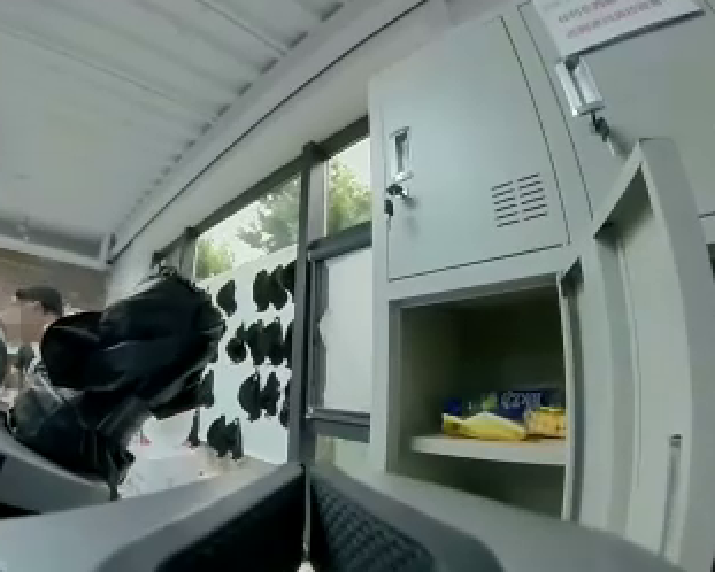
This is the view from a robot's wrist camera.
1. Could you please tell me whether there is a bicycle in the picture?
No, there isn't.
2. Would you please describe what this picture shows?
A gripper's view of a room with metal lockers, one of them open with brightly coloured packages inside, beside a window, a panel with dark shapes on it, a large black bundle, and a person in the background.
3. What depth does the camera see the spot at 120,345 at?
About 0.171 meters
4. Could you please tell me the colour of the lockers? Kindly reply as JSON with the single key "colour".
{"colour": "grey"}
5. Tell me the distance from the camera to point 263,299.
About 2.040 meters
